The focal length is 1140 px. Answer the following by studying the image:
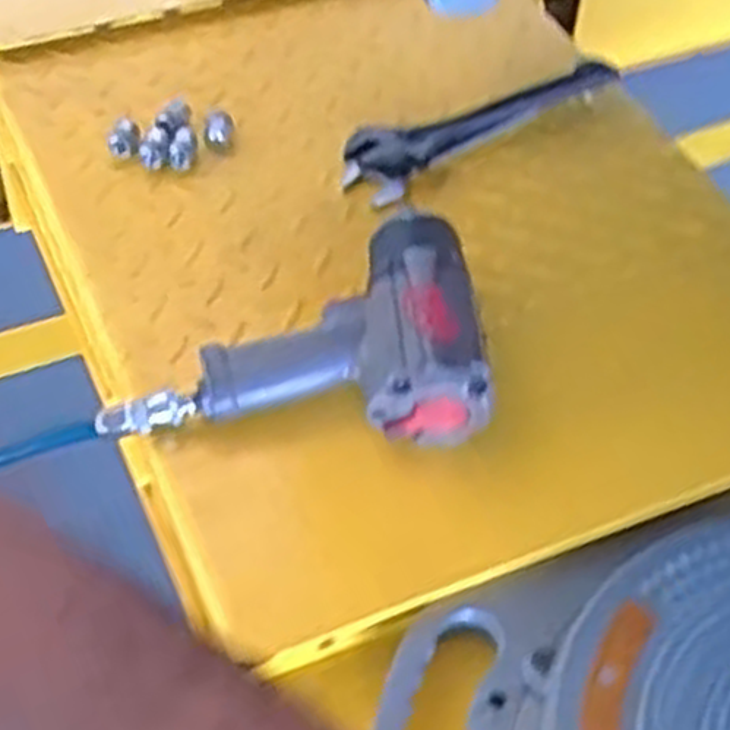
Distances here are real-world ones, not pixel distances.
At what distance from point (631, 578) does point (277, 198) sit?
391 millimetres

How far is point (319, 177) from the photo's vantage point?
0.882 m

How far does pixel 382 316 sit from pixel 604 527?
0.186 meters

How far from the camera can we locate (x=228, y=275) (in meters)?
0.807

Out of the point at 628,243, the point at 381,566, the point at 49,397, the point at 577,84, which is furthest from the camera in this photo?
the point at 577,84

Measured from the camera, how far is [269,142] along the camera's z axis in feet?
3.007

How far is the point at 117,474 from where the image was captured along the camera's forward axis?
2.339 ft

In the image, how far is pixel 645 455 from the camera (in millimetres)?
719

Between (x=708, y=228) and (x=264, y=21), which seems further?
(x=264, y=21)

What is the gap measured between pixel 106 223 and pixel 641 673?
0.497m

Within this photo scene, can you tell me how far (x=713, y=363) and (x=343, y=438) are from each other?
0.851ft

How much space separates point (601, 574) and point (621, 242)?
0.287 meters

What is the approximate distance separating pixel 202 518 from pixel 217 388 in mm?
81

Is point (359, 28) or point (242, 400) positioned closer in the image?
point (242, 400)

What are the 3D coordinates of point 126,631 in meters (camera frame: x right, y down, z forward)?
(-0.062, 0.069, 0.293)

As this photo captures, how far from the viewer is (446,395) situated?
67.5 centimetres

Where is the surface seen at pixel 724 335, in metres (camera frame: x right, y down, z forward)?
(0.246, -0.020, 0.791)

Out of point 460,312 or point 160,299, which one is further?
point 160,299

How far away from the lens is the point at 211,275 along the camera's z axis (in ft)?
2.657

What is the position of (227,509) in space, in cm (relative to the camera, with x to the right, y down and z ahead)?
(-8.6, 9.0, 70.4)

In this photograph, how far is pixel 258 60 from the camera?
982mm

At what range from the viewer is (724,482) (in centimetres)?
71.8

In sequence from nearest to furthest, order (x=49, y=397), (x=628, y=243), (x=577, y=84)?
1. (x=49, y=397)
2. (x=628, y=243)
3. (x=577, y=84)
